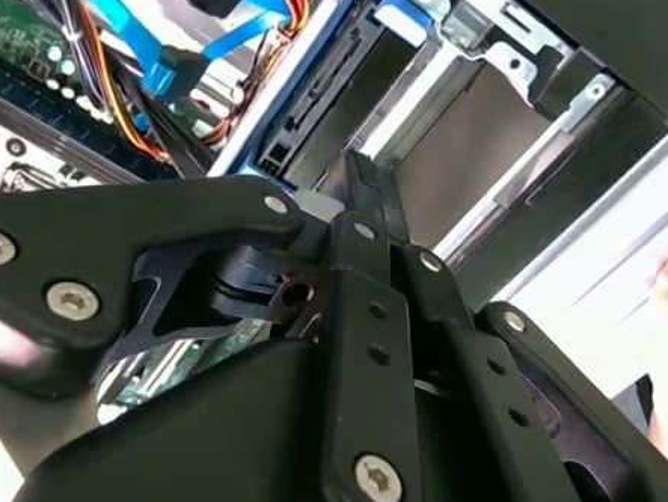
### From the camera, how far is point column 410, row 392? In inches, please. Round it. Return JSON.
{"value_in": 3}

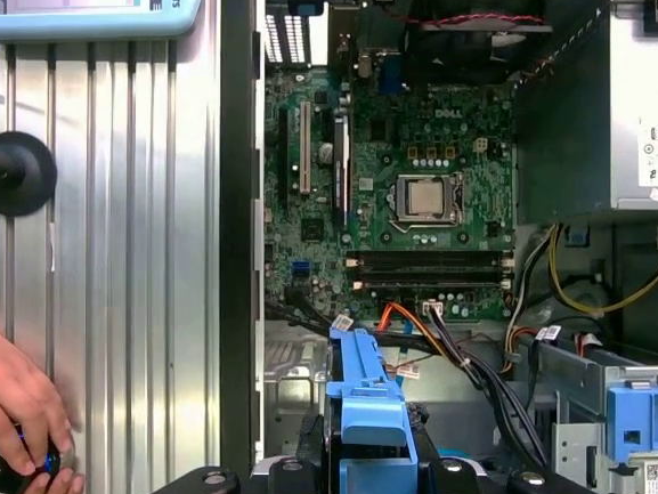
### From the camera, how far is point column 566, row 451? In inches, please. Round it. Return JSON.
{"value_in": 11}

